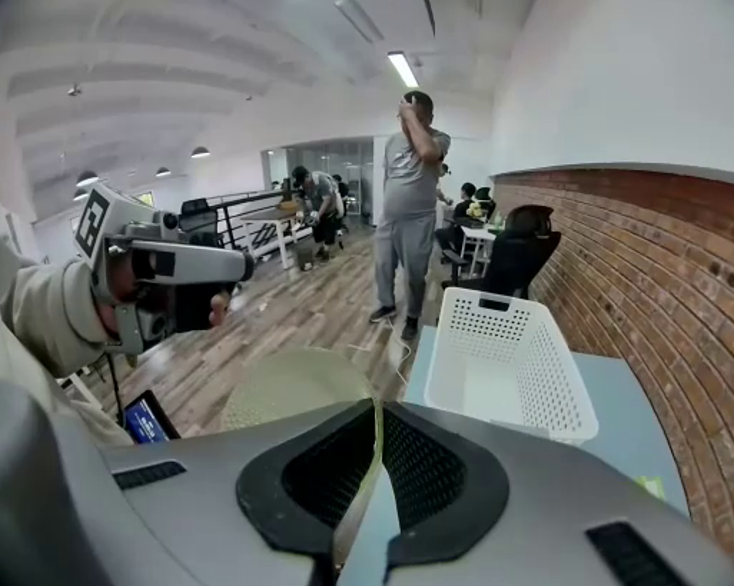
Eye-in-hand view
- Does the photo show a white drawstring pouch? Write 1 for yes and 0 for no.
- 0
